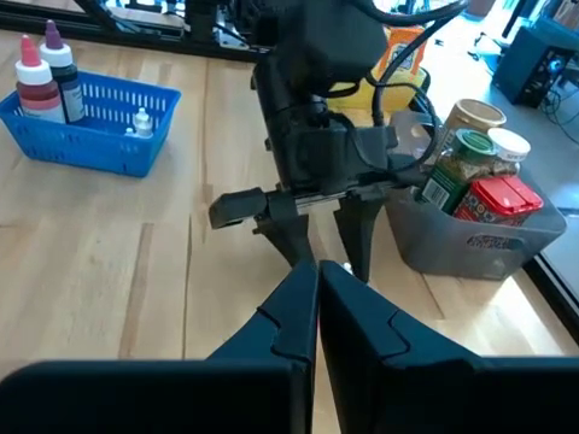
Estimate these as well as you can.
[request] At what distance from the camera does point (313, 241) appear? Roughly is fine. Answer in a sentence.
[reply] The distance from the camera to point (313, 241) is 0.40 m.
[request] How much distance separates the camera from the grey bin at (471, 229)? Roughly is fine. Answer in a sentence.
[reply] The camera depth at the grey bin at (471, 229) is 0.34 m.
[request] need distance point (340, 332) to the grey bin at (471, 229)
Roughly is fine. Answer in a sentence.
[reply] From point (340, 332) to the grey bin at (471, 229) it is 0.30 m.
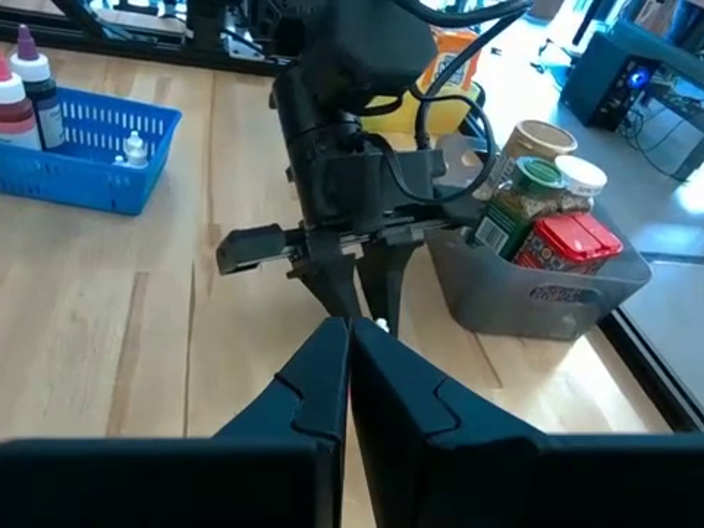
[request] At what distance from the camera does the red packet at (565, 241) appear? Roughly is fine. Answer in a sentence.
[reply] The distance from the camera to the red packet at (565, 241) is 0.38 m.
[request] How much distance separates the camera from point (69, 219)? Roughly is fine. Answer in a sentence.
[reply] The camera depth at point (69, 219) is 0.38 m.
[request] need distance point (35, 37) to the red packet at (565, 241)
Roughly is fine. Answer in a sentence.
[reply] From point (35, 37) to the red packet at (565, 241) it is 0.68 m.
